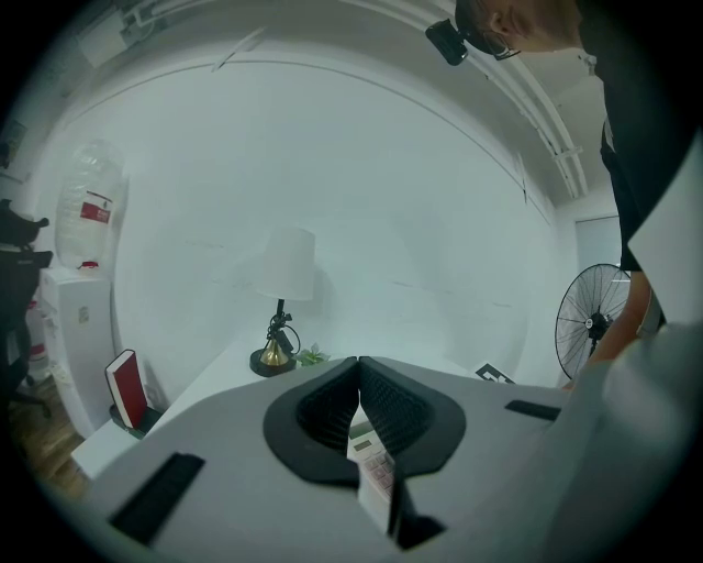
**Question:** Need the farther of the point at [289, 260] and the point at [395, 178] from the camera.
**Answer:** The point at [395, 178].

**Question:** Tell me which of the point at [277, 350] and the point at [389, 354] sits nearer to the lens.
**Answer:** The point at [277, 350].

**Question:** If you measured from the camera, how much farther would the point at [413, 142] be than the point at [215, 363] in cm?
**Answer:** 35.6 cm.

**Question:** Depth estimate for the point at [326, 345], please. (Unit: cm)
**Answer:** 57.9 cm.

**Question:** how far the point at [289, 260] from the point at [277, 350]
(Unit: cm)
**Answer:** 24.3 cm.

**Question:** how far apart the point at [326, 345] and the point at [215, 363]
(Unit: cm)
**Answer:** 36.0 cm.

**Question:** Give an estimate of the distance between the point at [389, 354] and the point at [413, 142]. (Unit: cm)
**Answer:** 103.1 cm.

